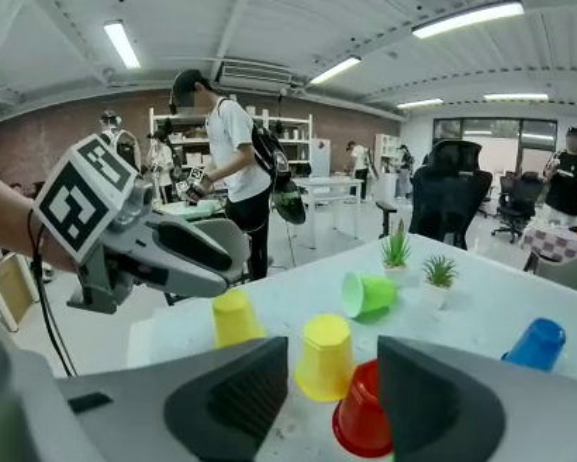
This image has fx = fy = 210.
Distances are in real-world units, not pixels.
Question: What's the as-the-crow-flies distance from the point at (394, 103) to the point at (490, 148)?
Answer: 2.64 m

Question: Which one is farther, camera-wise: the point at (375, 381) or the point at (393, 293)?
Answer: the point at (393, 293)

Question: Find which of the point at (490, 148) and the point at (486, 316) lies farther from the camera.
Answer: the point at (490, 148)

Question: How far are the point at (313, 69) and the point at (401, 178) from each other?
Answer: 3.56 m

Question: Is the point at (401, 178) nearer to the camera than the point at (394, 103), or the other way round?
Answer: the point at (394, 103)

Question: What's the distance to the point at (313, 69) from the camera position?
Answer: 3.54 m

